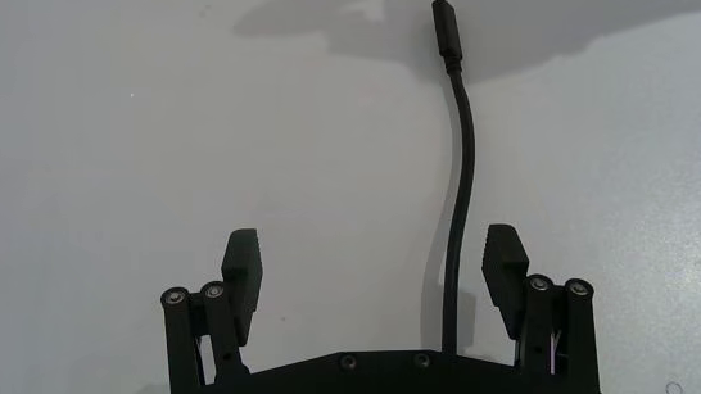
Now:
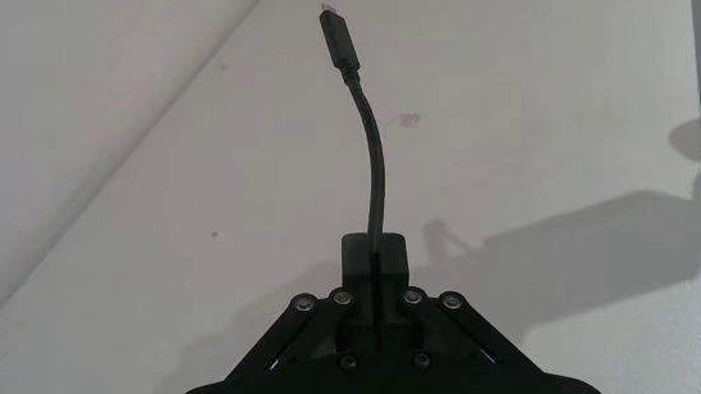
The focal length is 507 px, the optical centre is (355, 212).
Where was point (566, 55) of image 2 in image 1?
out of view
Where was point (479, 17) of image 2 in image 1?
out of view
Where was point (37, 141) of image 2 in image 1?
out of view
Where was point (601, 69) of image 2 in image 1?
out of view
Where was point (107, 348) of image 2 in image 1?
[4, 108]
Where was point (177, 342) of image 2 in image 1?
[98, 107]
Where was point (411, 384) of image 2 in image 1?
on the gripper
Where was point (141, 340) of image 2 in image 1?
[50, 102]
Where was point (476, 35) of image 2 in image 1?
out of view
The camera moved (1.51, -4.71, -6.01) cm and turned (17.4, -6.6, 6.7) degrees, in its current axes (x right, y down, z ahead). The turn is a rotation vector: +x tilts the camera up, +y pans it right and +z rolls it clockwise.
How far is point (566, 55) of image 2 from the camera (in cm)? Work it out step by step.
Same point in image 1: out of view, so can't triangulate
Estimated depth ~ 46.0 cm
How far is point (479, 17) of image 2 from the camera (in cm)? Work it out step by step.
Same point in image 1: out of view, so can't triangulate
Estimated depth ~ 54.6 cm
